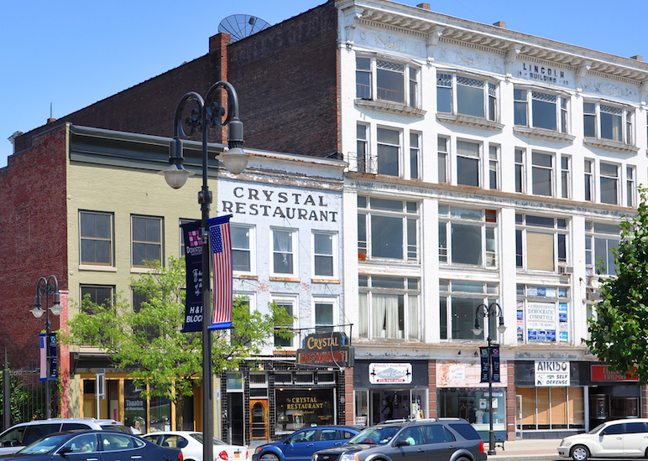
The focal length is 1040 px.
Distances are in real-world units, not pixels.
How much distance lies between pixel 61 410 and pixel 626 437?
66.2ft

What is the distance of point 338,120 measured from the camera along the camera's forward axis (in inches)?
1707

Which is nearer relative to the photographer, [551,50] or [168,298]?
[168,298]

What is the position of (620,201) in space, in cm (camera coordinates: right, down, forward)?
(1514, -148, 5278)

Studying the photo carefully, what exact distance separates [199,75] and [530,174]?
16.5 meters

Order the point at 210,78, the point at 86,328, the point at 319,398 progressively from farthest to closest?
the point at 210,78
the point at 319,398
the point at 86,328

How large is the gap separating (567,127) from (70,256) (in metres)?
25.9

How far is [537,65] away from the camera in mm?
49912

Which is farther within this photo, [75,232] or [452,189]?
[452,189]

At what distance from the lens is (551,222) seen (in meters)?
50.2

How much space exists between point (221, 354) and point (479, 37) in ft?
69.4

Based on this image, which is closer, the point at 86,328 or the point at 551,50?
the point at 86,328

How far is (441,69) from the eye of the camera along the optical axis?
46.4 m

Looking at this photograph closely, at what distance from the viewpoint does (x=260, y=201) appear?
1622 inches

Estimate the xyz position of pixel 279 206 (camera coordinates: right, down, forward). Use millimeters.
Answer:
(-1771, -962, 41717)

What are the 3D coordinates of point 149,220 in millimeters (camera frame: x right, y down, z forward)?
(-6587, -365, 39289)

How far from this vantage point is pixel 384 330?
1741 inches

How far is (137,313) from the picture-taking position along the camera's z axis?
117 ft

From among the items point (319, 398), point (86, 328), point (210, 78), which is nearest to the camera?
point (86, 328)

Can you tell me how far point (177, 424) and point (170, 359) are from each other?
6972mm

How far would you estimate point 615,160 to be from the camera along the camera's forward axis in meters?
52.8

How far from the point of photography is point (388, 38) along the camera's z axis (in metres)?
44.8

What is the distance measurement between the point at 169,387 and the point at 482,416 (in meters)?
17.5
